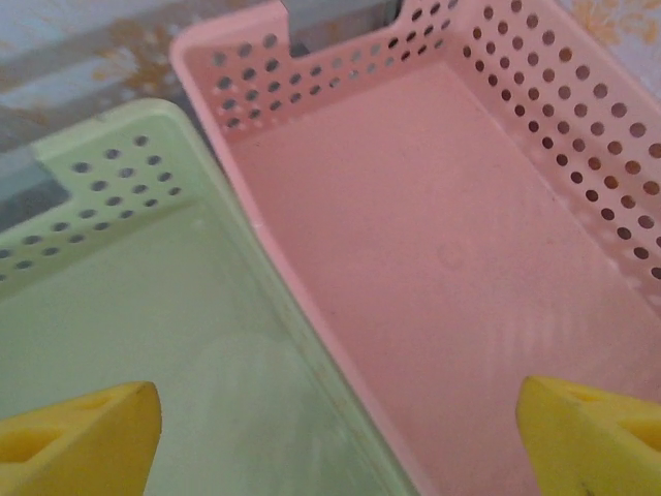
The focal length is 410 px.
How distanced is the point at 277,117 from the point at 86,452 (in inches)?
9.35

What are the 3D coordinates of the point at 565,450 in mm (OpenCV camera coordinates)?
(43, 39, 75)

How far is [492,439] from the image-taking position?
0.712ft

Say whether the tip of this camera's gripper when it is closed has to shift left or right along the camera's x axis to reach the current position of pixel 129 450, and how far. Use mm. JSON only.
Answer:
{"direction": "left", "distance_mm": 43}

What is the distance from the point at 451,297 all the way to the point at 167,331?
0.547 ft

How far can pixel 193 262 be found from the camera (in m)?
0.241

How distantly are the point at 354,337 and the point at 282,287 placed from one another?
90 mm

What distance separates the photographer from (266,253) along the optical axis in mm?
157

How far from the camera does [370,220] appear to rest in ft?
0.849

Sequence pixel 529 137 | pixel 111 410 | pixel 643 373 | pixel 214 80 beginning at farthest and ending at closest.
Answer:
pixel 529 137, pixel 643 373, pixel 214 80, pixel 111 410

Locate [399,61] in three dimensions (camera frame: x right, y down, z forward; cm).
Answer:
(4.6, -13.0, 28.5)

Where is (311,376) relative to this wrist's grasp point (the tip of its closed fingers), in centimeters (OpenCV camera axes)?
(-1.3, 3.7, 12.8)

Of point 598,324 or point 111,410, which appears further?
point 598,324

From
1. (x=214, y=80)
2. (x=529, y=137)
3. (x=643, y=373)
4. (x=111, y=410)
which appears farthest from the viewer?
(x=529, y=137)

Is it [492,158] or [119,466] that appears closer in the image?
[119,466]

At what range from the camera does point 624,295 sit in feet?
0.833

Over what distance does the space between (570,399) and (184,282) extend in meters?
0.209

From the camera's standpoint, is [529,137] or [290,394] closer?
[290,394]

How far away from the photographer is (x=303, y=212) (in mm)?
258

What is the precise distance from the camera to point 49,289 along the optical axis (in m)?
0.232

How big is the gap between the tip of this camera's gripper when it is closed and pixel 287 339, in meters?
0.139

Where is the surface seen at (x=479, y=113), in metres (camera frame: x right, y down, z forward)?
(0.107, -0.097, 0.295)

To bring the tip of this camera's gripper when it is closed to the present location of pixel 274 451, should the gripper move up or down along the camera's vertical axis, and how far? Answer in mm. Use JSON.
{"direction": "down", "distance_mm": 72}

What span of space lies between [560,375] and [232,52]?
25.5 centimetres

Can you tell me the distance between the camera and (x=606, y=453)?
0.064 meters

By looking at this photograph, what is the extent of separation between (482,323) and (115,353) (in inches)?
8.28

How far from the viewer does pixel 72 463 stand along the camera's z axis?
0.066 metres
